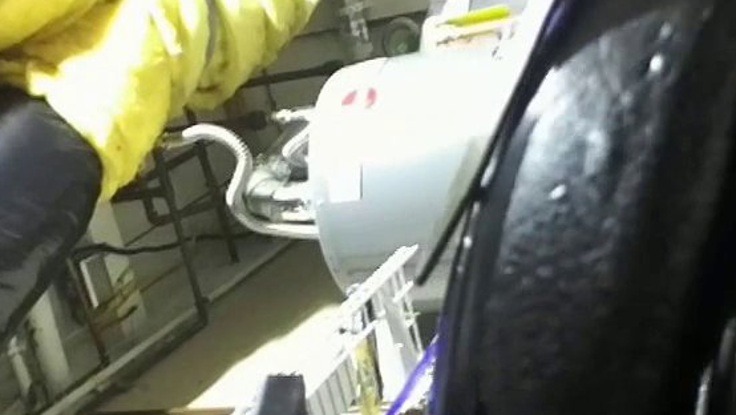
Input: Tell me whether point column 362, row 357 is closer to the camera than point column 427, row 174. (yes/no)
Output: yes
Input: Which is farther out, point column 431, row 91 or point column 214, row 370?
Output: point column 214, row 370
Input: the depth at point column 428, row 121 (m)? Roughly is fine. Number only.
Output: 1.9
